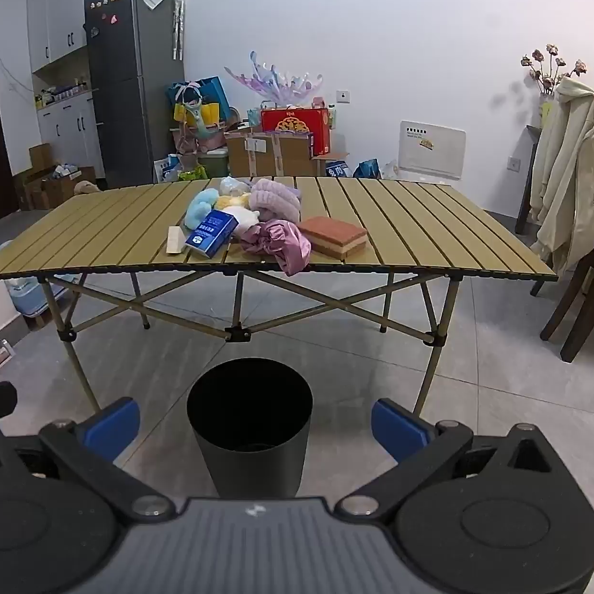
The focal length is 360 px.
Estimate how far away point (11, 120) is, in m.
2.518
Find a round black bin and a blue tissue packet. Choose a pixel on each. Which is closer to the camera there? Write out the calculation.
Round black bin: at (249, 411), depth ≈ 75.4 cm
Blue tissue packet: at (220, 225), depth ≈ 53.7 cm
Compare the depths: 53.7 < 75.4
Closer: blue tissue packet
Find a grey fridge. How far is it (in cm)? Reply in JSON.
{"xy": [131, 65], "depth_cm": 187.2}
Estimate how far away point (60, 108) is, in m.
2.611
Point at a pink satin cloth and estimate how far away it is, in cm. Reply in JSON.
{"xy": [278, 238], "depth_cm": 45.9}
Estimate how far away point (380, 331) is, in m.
1.158
